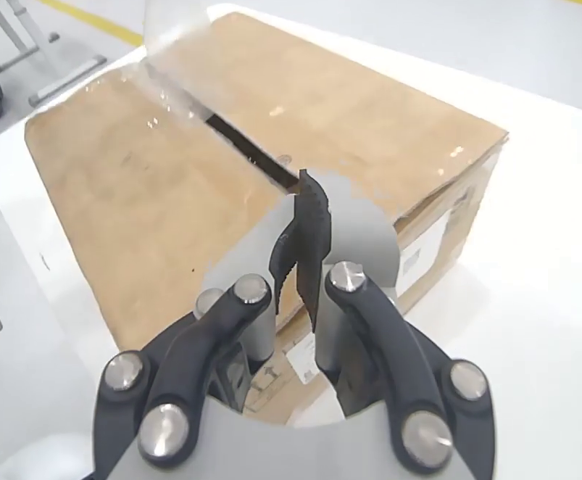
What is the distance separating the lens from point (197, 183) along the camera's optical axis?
0.718 ft

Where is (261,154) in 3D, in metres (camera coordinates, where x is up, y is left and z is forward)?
(0.056, 0.022, 0.225)

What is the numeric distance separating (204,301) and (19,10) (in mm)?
2078

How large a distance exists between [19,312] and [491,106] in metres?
1.375

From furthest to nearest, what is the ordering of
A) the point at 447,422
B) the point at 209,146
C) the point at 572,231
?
the point at 572,231 → the point at 209,146 → the point at 447,422

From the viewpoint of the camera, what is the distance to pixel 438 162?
19.1 centimetres

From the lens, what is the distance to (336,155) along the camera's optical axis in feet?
0.683

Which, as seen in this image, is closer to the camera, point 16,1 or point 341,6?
point 16,1

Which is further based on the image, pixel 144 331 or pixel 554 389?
pixel 554 389

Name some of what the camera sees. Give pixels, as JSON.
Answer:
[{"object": "clear tape strip", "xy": [172, 24]}]

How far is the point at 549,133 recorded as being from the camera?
1.257 ft

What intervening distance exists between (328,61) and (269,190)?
5.40 inches

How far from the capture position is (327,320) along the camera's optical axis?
0.090 meters

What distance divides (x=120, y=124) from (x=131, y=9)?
2628 millimetres

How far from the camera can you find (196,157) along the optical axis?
23.2cm

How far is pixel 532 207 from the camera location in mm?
344

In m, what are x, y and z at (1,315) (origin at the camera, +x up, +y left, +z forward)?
(-0.241, 0.920, 1.123)

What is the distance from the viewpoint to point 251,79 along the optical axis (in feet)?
0.887
